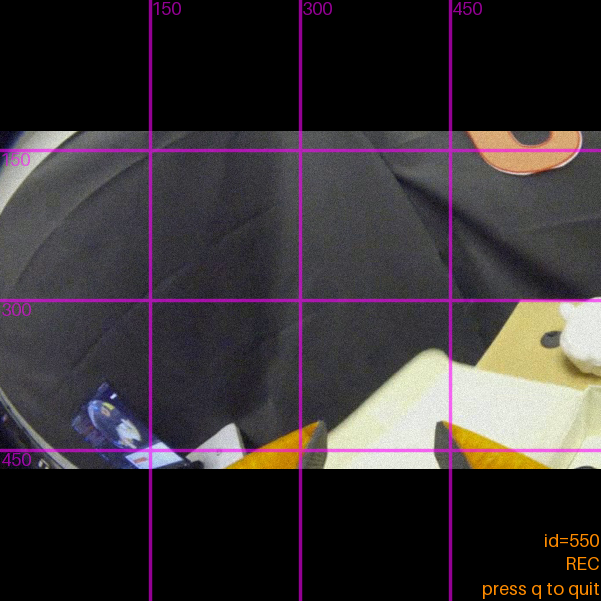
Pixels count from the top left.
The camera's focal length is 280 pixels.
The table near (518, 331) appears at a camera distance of 523 millimeters.
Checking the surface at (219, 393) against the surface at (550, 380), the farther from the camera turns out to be the surface at (219, 393).
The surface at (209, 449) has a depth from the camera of 822 millimeters.
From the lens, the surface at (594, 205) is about 326 millimeters away.
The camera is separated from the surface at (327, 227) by 831 millimeters.
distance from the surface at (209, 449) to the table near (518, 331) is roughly 1062 millimeters
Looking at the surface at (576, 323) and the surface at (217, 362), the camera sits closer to the surface at (576, 323).
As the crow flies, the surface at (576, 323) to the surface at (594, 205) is 368 millimeters.
